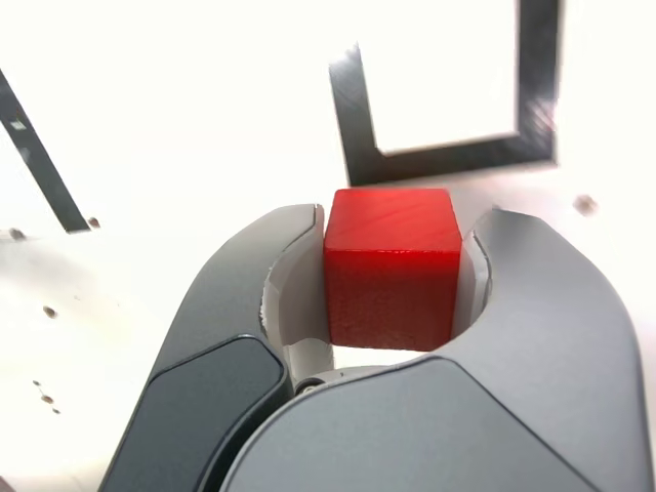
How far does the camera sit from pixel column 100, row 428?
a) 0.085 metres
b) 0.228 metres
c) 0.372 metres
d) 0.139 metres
c

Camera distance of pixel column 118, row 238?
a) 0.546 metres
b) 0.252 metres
b

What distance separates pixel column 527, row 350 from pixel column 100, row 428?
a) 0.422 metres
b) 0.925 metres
a

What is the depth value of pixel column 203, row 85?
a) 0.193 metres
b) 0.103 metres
a

